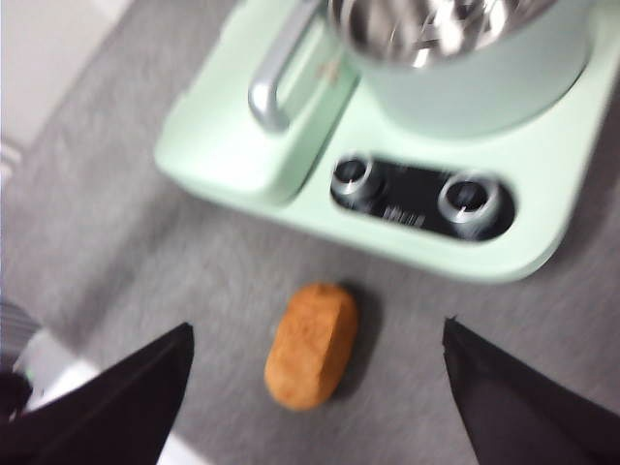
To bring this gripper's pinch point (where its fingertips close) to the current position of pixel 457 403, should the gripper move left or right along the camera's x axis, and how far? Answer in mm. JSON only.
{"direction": "right", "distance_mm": 35}

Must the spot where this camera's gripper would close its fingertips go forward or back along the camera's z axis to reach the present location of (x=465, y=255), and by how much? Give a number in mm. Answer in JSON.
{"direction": "forward", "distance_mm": 146}

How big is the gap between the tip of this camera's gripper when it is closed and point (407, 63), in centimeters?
18.3

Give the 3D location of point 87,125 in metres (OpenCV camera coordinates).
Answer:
(-0.363, -0.167, 0.692)

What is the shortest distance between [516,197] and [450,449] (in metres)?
0.16

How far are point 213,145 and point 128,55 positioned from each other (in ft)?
1.55

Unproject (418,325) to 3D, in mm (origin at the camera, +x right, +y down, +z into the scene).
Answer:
(74, 69, 321)

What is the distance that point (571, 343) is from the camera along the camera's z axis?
272mm

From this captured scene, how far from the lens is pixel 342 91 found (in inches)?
14.25

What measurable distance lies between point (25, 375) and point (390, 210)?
0.47m

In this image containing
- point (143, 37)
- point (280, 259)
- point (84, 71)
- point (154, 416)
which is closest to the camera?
point (154, 416)

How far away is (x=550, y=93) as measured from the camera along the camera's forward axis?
274 millimetres

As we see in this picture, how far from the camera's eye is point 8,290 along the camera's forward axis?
0.60m

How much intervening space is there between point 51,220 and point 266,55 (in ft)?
1.50

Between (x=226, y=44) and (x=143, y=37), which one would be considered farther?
(x=143, y=37)

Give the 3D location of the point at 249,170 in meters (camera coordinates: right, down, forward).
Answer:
(-0.054, -0.047, 0.344)

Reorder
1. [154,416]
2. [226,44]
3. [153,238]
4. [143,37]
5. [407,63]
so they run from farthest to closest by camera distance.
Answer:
[143,37] → [153,238] → [226,44] → [407,63] → [154,416]

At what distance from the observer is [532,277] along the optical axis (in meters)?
0.30

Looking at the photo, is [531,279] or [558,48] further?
[531,279]

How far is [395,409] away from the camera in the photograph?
0.30 m

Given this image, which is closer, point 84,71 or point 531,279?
point 531,279

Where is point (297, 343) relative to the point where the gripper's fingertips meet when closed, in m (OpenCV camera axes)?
(-0.015, 0.050, 0.186)

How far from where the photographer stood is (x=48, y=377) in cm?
48.1

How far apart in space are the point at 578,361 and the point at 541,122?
151 mm

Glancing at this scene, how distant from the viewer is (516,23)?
0.22 m

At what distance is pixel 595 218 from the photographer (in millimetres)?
295

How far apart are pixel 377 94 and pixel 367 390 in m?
0.21
